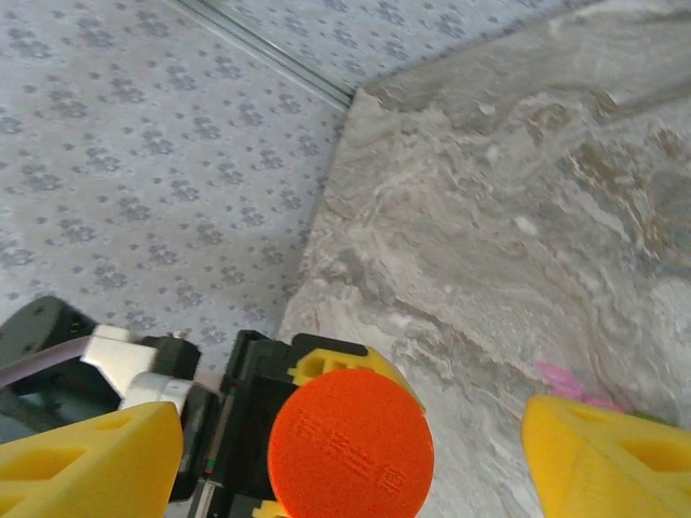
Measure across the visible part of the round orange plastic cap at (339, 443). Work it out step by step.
Actual span ≈ 4.8 cm
Edges: (269, 443), (432, 443)
Span in the image = 432 - 269 = 163 px
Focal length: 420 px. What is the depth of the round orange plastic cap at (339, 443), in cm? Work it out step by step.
Depth = focal length * actual span / span in the image = 420 * 4.8 / 163 = 12.4 cm
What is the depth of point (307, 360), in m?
0.21
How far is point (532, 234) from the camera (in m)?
0.43
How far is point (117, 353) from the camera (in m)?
0.17
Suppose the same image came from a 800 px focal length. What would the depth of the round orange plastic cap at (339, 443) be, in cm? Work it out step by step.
Depth = focal length * actual span / span in the image = 800 * 4.8 / 163 = 23.6 cm
